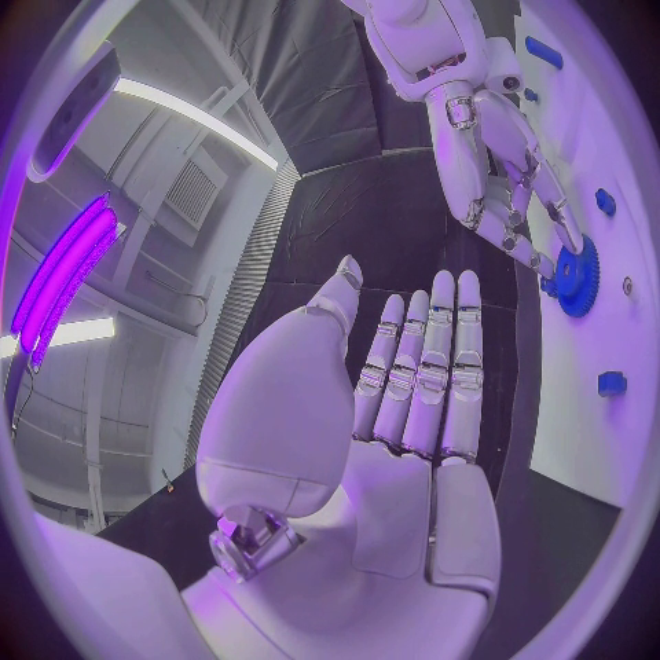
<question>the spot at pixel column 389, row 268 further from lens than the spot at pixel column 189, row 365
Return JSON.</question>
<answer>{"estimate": false}</answer>
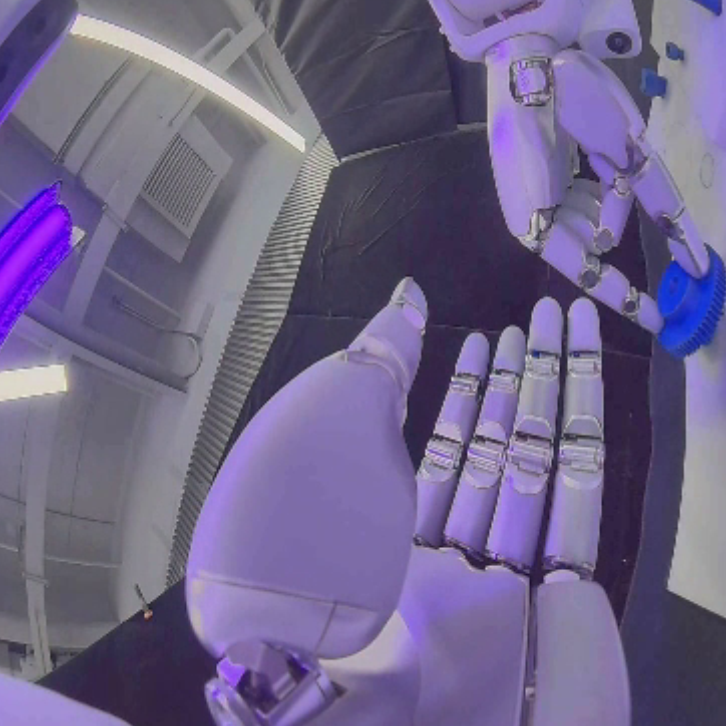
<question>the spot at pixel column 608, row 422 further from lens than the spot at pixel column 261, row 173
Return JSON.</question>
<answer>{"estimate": false}</answer>
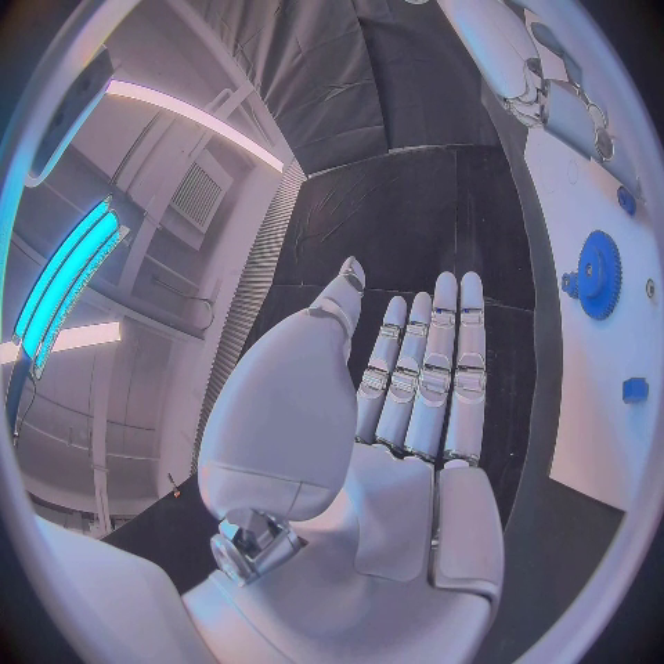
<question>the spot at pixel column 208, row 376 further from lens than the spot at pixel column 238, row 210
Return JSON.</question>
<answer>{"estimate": false}</answer>
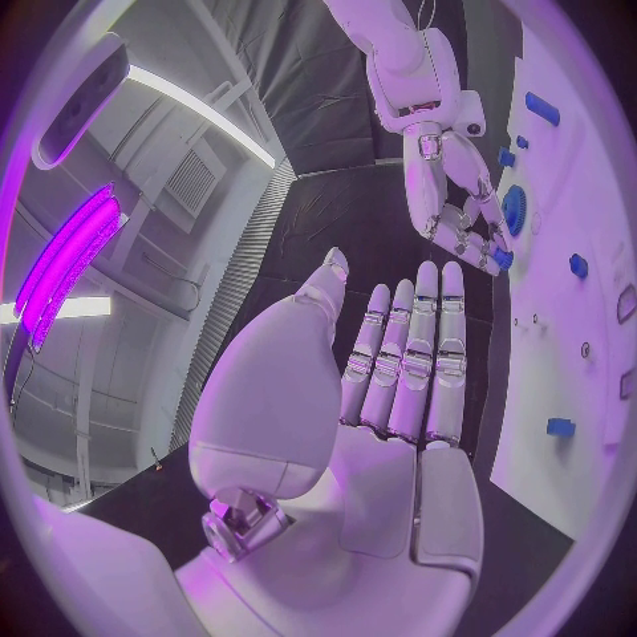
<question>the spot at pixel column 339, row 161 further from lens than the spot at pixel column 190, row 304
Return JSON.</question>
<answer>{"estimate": false}</answer>
